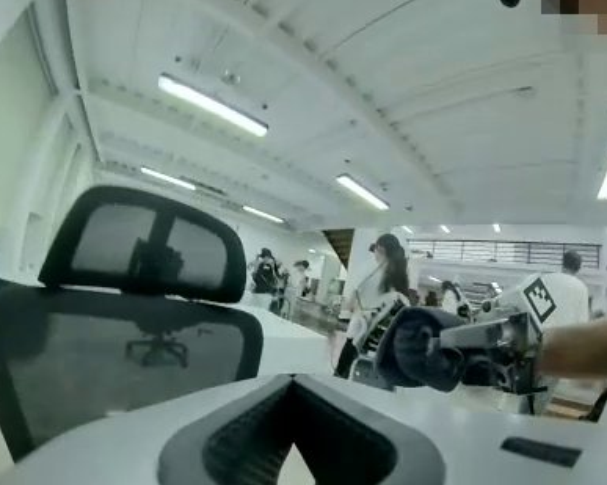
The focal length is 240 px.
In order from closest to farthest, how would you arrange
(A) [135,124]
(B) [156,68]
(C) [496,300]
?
(C) [496,300] → (B) [156,68] → (A) [135,124]

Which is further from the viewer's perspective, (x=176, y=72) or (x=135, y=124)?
(x=135, y=124)

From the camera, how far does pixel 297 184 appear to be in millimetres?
4255

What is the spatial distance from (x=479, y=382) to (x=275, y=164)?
393.0 cm

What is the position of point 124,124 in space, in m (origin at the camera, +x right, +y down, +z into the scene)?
(-2.882, -1.991, 3.117)

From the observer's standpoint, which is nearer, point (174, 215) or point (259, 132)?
point (174, 215)

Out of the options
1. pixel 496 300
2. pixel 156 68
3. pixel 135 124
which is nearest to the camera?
pixel 496 300

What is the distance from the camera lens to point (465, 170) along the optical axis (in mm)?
2863

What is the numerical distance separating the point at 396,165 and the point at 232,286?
3370 millimetres

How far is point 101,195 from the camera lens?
0.273m

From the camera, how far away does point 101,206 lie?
0.889 ft

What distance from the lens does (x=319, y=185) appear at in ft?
14.442

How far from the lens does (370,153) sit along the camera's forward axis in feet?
10.158

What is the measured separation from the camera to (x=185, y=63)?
6.397 ft

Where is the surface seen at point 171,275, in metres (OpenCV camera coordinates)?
(-0.218, 0.053, 0.358)

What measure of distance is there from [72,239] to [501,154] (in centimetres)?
351.8

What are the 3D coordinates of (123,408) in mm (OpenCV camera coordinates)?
(-270, 247, 250)

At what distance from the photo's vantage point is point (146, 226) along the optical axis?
32.9 centimetres

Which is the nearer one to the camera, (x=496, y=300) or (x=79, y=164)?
(x=496, y=300)

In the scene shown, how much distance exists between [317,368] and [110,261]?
253.3 cm

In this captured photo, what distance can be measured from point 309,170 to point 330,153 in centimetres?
75.2

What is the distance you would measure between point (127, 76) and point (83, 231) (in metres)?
3.201

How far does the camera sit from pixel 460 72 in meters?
1.548
